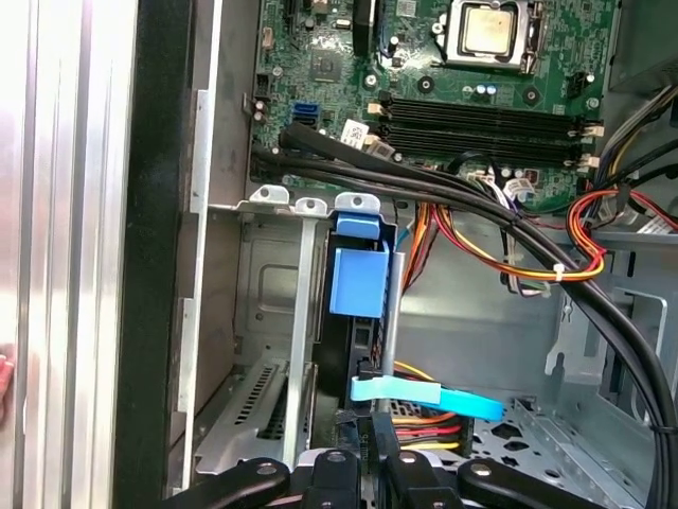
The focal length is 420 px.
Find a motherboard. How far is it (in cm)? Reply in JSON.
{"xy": [441, 79], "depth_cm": 29.6}
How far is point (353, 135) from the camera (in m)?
0.233
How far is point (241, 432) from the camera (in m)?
0.212
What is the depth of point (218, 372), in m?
0.273
